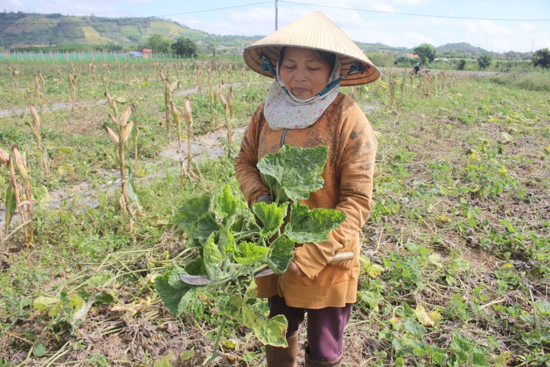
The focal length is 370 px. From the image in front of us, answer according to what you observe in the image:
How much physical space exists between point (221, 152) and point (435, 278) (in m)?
3.55

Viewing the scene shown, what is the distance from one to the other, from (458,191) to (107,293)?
339 centimetres

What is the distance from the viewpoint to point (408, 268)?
2.48 m

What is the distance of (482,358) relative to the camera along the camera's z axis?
1695 millimetres

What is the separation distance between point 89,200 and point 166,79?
2.53 meters

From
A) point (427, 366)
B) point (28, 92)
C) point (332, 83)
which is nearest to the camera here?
point (332, 83)

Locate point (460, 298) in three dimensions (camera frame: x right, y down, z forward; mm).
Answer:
(1097, 677, 2164)

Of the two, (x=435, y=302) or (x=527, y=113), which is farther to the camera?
(x=527, y=113)

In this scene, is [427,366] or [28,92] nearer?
[427,366]

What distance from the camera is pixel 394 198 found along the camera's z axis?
12.0 feet

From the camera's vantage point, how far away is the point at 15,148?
8.43 feet

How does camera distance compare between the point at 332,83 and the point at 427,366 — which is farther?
the point at 427,366

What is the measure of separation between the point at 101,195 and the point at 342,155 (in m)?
2.77

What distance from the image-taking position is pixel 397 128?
6.71 metres

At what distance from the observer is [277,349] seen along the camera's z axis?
151 centimetres

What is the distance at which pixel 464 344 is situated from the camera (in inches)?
69.1

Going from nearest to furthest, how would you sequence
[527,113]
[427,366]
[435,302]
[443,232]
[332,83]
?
[332,83], [427,366], [435,302], [443,232], [527,113]

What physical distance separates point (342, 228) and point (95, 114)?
7938 millimetres

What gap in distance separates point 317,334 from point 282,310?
19 centimetres

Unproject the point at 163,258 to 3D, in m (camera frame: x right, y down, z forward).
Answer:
(-0.79, 0.53, 2.60)

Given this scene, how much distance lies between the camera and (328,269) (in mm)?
1275

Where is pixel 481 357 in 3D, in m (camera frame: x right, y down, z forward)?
(0.95, 0.81, 1.70)

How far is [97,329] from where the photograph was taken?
2.00m
